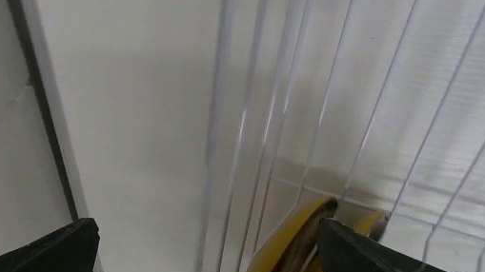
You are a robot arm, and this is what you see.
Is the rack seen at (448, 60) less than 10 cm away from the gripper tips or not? no
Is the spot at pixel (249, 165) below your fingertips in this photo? no
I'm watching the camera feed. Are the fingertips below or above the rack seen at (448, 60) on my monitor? below
